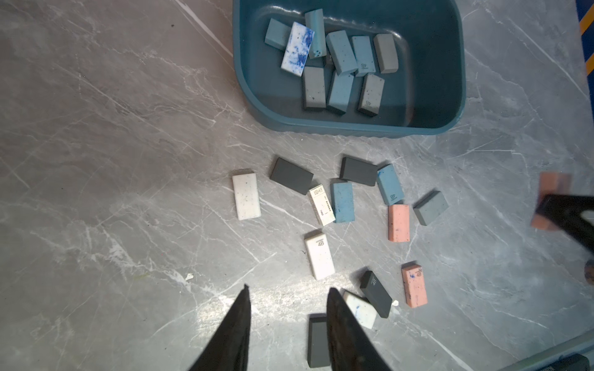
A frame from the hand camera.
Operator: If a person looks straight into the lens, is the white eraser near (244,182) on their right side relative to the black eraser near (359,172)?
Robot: yes
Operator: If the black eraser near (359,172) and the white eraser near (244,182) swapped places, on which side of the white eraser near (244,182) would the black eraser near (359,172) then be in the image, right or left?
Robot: left
